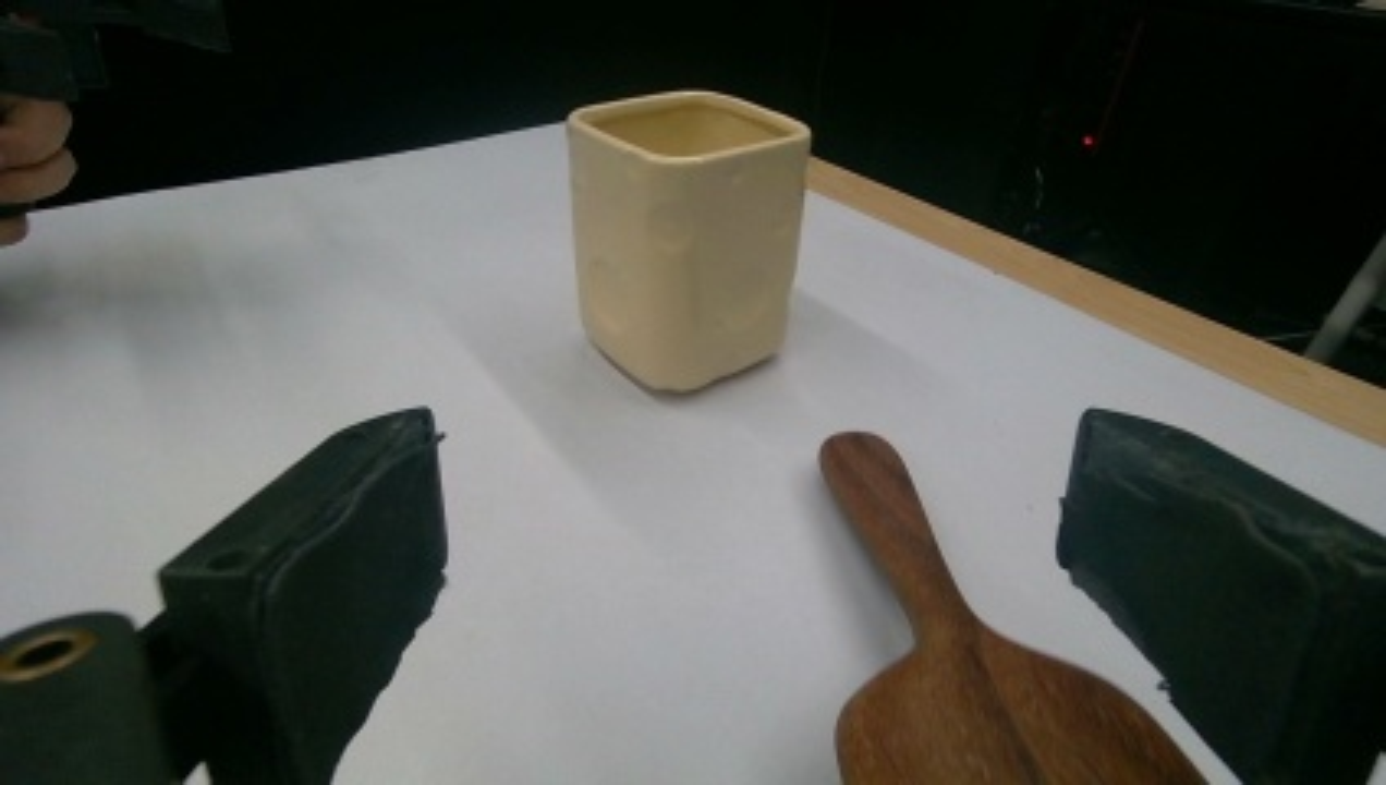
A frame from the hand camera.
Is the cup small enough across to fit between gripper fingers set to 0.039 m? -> No
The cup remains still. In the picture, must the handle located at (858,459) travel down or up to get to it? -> up
